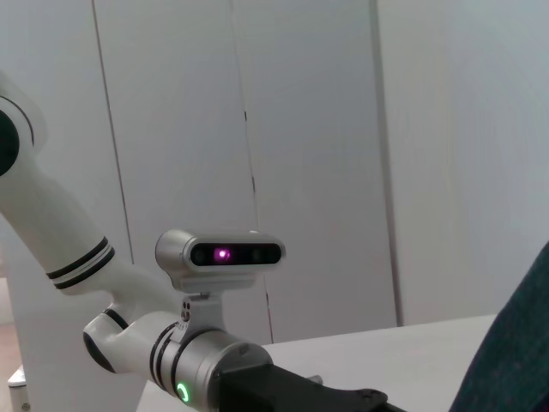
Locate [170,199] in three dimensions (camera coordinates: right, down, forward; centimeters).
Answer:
(-30.9, -2.3, 145.8)

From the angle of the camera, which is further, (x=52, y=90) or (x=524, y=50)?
(x=52, y=90)

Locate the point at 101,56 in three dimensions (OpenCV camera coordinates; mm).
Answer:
(-481, -409, 1410)

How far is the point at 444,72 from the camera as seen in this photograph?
1.02 meters

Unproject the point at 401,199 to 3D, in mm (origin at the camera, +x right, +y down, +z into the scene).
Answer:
(324, -22, 1383)

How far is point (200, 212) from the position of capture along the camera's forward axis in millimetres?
1464

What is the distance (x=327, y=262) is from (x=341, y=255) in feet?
0.15

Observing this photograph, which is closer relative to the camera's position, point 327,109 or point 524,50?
point 524,50

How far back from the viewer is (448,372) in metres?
0.60

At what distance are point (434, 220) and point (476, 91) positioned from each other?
352mm

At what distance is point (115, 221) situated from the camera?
1.46 metres

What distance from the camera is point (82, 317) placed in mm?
1468

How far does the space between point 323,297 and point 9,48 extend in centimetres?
109.3

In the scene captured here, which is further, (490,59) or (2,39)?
(2,39)

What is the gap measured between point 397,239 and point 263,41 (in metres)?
0.66

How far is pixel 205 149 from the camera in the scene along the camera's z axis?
1.45m

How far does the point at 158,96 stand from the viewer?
142.8 centimetres

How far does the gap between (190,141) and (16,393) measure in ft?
4.43

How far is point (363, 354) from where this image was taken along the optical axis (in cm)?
65.7

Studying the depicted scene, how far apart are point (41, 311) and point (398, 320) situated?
101.2cm

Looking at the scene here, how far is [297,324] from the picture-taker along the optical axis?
59.34 inches
